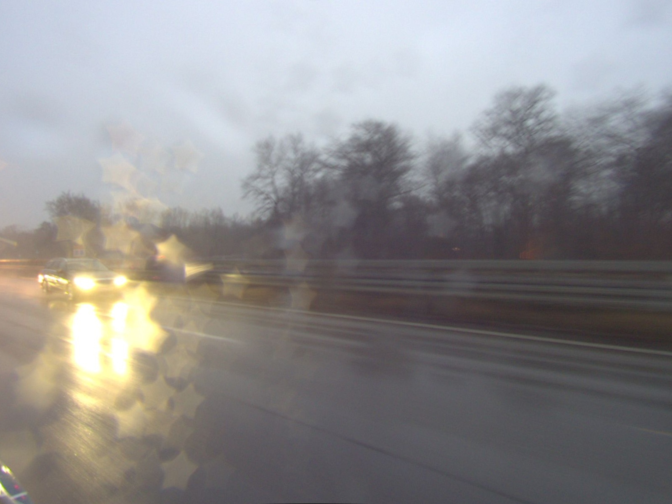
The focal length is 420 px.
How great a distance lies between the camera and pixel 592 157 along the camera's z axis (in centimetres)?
3185

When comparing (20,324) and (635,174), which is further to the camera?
(635,174)

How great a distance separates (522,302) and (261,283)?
8.10 m

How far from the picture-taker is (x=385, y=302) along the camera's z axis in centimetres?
1086

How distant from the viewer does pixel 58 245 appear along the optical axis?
67.8 metres

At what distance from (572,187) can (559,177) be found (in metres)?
4.02

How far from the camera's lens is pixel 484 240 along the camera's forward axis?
31.8 feet

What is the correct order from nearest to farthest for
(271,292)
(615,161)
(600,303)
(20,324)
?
(600,303), (20,324), (271,292), (615,161)

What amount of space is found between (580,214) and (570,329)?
30.1 m

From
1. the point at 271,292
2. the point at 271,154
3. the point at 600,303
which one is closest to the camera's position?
the point at 271,154

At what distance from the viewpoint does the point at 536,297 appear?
8793 millimetres

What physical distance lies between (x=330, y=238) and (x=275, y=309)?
32208mm

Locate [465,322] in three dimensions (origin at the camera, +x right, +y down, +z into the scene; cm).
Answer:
(274, 146, 904)

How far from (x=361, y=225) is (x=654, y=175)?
2872cm

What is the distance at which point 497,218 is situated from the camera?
50.5 m

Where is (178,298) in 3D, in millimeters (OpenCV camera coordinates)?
(-6145, 1759, 16059)

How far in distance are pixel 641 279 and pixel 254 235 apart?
2451 inches

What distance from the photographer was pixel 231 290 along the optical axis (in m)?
14.8

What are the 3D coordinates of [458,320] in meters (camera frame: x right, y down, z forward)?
(2.62, 1.44, 9.18)

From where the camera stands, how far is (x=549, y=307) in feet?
29.9

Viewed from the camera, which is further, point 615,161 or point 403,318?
point 615,161

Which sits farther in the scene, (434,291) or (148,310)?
(148,310)

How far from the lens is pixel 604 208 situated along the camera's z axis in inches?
1250
